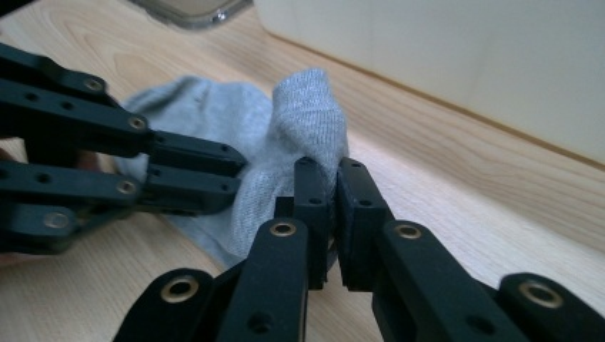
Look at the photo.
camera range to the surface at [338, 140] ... 0.102 meters.
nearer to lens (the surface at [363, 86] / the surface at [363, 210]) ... The surface at [363, 210].
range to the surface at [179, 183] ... 0.109 meters.
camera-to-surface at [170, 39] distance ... 0.252 meters.
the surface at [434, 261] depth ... 0.062 meters.
